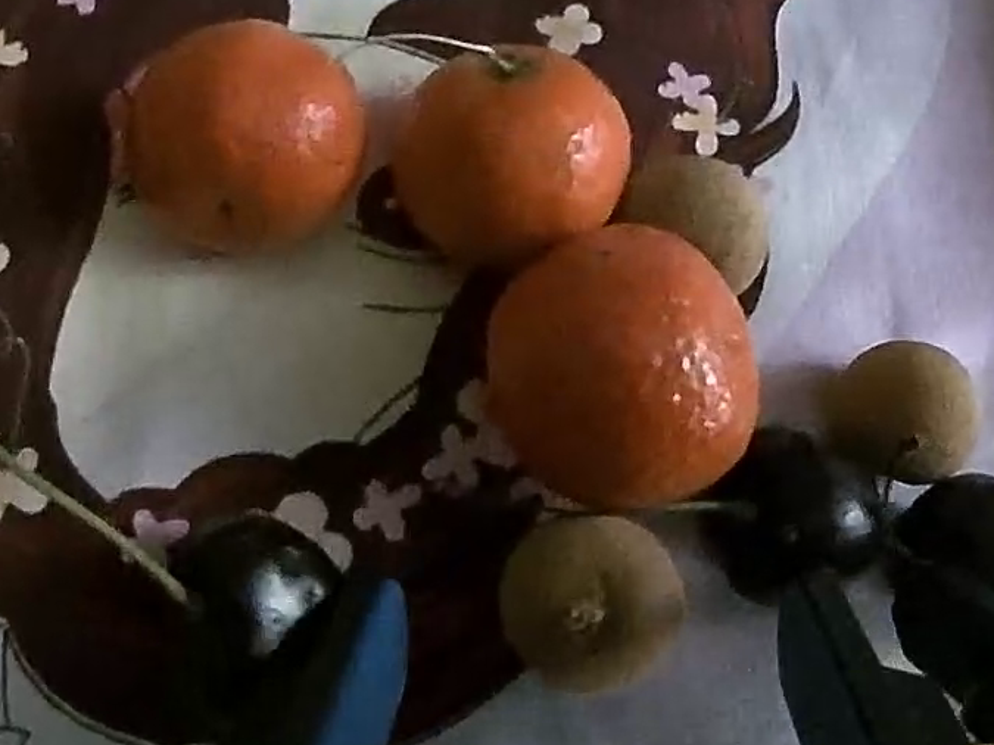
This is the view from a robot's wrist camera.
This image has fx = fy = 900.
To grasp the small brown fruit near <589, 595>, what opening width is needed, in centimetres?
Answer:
2.7 cm
